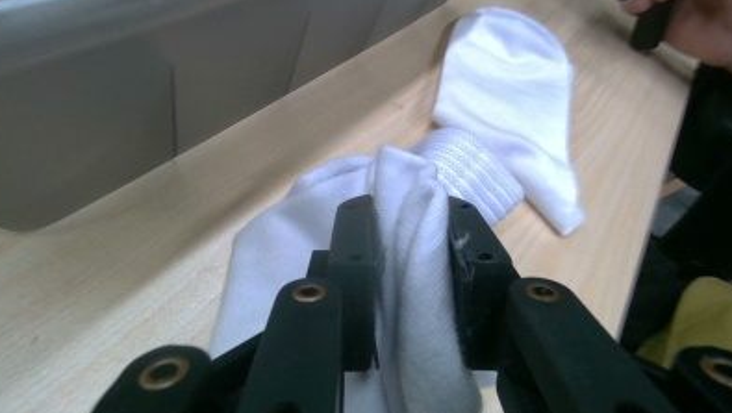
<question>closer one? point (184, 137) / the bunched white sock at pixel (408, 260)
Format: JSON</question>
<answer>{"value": "bunched white sock at pixel (408, 260)"}</answer>
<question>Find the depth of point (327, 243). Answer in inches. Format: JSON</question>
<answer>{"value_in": 5.1}</answer>
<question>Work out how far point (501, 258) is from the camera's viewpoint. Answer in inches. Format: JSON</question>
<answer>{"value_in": 3.0}</answer>
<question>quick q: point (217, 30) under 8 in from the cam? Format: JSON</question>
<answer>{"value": true}</answer>
